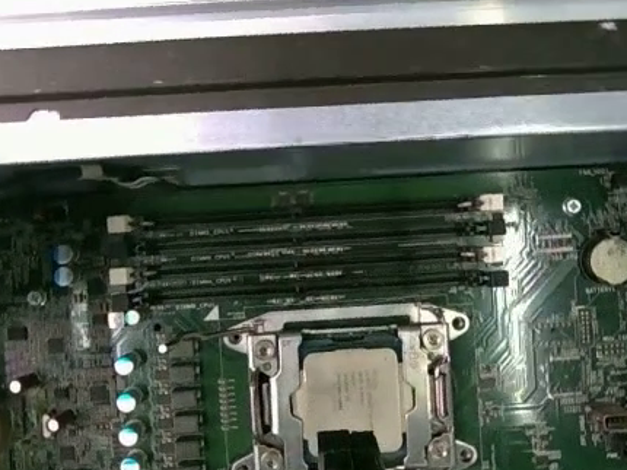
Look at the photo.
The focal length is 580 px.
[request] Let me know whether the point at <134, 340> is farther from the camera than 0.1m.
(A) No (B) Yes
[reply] B
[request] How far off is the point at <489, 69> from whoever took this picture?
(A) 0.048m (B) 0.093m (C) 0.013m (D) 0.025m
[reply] B
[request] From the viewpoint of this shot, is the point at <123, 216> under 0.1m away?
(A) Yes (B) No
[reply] B
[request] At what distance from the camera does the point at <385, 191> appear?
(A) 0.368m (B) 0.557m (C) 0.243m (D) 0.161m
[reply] C
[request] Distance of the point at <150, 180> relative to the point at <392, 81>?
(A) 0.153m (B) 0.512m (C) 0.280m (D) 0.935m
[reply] A
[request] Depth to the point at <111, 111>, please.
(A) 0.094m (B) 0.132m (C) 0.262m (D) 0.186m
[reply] A
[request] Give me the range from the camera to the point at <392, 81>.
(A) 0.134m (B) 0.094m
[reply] B
